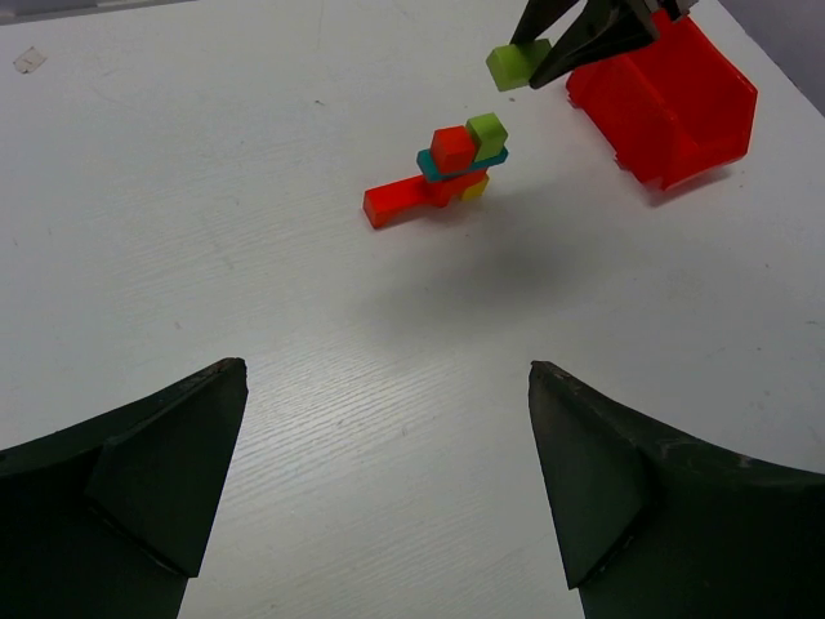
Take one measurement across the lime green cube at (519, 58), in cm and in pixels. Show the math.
Physical size ≈ 2.6 cm
Edges: (516, 45), (525, 84)
Size in pixels = √((525 − 516)² + (84 − 45)²) = 40 px
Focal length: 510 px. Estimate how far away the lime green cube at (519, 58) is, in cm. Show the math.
Depth = focal length × physical size ÷ size in pixels = 510 × 2.6 ÷ 40 = 33.1 cm
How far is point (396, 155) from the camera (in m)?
0.49
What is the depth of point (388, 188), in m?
0.44
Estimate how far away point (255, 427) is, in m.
0.37
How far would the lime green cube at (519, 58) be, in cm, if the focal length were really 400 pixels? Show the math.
Depth = focal length × physical size ÷ size in pixels = 400 × 2.6 ÷ 40 = 26.0 cm
